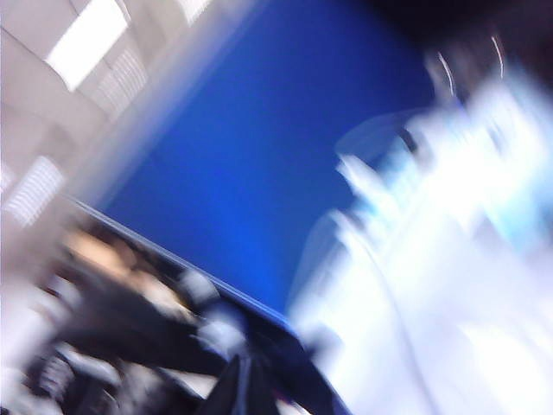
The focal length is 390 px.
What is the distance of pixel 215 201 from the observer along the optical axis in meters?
0.767

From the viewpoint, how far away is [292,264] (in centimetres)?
80.6

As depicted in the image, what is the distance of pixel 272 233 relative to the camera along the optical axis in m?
0.797

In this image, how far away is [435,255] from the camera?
54.2cm

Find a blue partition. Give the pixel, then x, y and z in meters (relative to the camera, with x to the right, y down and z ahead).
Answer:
[258,173], at (-0.045, -0.066, 0.782)

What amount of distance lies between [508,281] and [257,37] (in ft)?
1.956

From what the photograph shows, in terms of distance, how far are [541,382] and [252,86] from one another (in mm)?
636

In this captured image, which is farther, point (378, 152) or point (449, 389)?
point (378, 152)

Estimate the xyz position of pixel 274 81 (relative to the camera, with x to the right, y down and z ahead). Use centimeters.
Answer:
(-1.4, -24.3, 76.8)

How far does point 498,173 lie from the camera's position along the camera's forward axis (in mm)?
424

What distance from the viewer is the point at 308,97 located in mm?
785

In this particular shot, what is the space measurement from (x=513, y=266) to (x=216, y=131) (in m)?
0.540

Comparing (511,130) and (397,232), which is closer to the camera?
(511,130)

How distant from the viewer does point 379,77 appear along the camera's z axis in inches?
31.79

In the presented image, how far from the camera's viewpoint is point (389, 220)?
26.91 inches

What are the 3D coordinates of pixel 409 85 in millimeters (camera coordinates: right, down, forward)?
(265, -252, 820)

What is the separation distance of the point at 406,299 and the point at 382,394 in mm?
131
